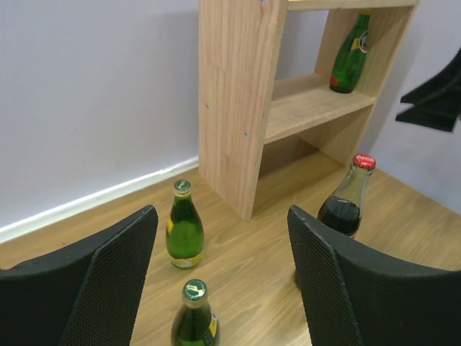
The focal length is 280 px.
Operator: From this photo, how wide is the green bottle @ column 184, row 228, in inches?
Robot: 2.2 in
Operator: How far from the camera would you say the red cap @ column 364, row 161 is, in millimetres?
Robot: 346 mm
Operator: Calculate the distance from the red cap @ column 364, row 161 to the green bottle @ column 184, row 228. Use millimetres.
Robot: 291 mm
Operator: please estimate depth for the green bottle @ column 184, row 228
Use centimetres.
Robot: 46.9 cm
